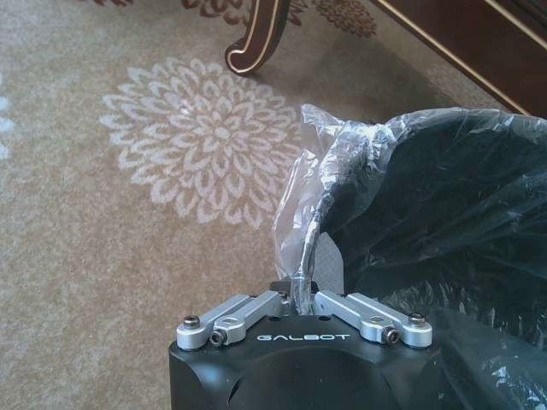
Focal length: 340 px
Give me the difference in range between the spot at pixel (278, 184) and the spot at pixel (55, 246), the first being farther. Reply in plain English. 225 mm.
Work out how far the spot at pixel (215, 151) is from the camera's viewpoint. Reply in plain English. About 683 mm.
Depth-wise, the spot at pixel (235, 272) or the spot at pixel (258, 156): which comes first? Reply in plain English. It looks like the spot at pixel (235, 272) is nearer.
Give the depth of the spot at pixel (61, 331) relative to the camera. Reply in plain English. The camera is 438 mm from the spot at pixel (61, 331).
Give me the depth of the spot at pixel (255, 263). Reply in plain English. Depth: 599 mm.
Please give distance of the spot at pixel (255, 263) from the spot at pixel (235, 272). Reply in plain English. I get 40 mm.
